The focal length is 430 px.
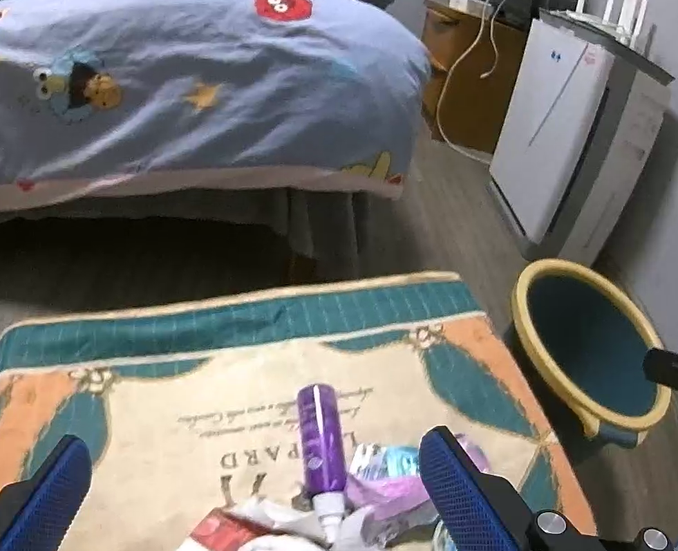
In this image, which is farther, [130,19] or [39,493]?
[130,19]

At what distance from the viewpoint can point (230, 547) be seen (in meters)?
0.235

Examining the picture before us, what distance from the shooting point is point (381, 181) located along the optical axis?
0.523m

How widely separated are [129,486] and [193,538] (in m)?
0.069

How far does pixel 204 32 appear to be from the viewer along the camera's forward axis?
18.81 inches

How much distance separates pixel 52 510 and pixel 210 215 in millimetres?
603

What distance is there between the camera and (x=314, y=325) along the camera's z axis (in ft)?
1.378

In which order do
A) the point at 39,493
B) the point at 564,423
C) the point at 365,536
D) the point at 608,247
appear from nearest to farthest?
the point at 39,493 < the point at 365,536 < the point at 564,423 < the point at 608,247

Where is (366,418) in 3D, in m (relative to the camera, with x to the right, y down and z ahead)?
(0.027, 0.122, 0.355)

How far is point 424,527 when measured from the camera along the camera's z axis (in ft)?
0.946

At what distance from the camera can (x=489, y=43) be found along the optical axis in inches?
48.10

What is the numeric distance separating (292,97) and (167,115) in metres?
0.168

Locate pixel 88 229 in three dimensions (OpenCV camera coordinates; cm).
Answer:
(-53.8, -11.2, 80.9)

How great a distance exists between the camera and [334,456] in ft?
0.980

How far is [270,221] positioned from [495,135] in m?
1.160

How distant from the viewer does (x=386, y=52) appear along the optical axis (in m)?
0.490

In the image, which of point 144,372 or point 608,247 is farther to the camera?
point 608,247

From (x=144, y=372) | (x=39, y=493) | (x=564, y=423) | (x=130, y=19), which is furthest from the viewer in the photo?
(x=130, y=19)

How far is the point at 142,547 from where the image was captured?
23.1 centimetres

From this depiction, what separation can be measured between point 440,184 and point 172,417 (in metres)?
1.083

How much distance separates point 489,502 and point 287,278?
731 mm

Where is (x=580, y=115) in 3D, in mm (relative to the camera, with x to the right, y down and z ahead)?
(548, -358, 789)

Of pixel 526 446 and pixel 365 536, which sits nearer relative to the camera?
pixel 365 536
